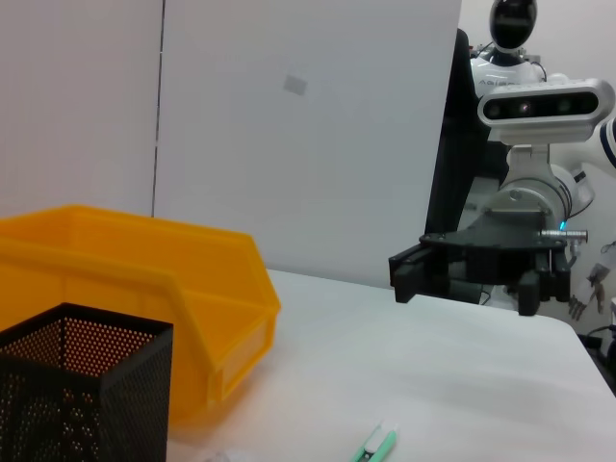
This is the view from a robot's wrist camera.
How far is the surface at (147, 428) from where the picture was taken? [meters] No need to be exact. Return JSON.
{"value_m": 0.31}
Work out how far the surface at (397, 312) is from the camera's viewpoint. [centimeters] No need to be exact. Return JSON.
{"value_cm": 71}
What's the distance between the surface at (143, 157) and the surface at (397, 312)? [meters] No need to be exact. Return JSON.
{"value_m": 0.40}
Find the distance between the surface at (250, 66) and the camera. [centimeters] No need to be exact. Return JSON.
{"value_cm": 80}
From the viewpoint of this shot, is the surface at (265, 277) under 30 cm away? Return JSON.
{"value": false}
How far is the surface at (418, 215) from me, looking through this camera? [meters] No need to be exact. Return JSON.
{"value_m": 0.80}
